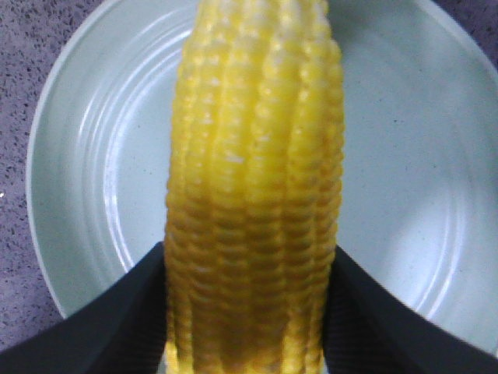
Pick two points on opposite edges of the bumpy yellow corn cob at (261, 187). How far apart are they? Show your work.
Actual span ≈ 4.3 cm
Edge pixels: (168, 183), (339, 191)
Span in the image = √((339 − 168)² + (191 − 183)²) = 171 px
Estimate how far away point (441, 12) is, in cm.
11.4
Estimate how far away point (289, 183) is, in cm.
8.7
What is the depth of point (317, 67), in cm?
8.7
